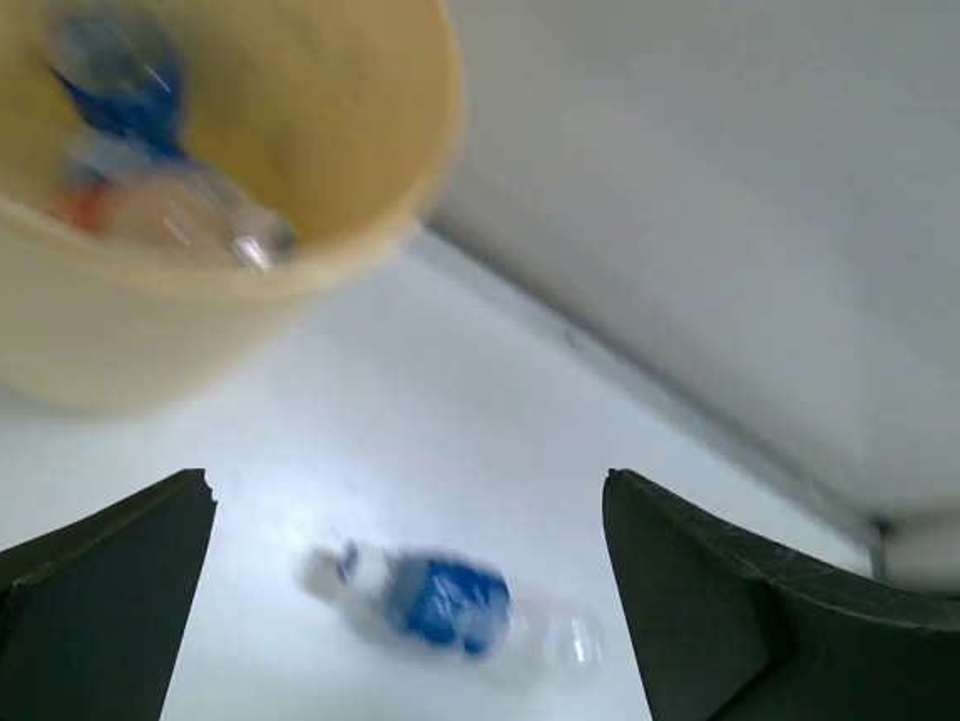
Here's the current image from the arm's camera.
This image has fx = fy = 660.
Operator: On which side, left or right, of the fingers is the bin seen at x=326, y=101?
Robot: It's left for the bin seen at x=326, y=101.
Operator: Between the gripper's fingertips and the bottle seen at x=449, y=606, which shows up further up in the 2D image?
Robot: In the 2D image, the gripper's fingertips appear further up.
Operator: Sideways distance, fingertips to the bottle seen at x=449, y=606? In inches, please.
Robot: Probably 0.7 inches right.
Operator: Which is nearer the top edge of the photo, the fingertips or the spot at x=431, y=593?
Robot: The fingertips are closer to the top edge than the spot at x=431, y=593.
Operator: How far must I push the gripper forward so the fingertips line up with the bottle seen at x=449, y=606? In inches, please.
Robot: 3.5 inches more.
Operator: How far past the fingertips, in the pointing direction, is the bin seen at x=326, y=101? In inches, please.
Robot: 10.8 inches more.
